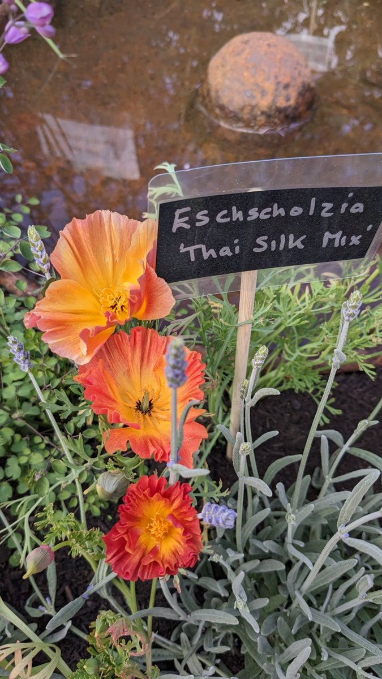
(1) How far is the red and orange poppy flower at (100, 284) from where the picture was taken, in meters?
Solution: 0.360m
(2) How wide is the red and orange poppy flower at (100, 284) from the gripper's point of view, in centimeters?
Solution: 7.7cm
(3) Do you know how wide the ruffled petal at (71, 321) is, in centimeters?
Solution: 3.6cm
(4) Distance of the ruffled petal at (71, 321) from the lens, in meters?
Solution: 0.344m
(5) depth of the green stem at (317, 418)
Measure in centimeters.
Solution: 35.3cm
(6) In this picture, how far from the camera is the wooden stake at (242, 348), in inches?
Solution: 15.5in
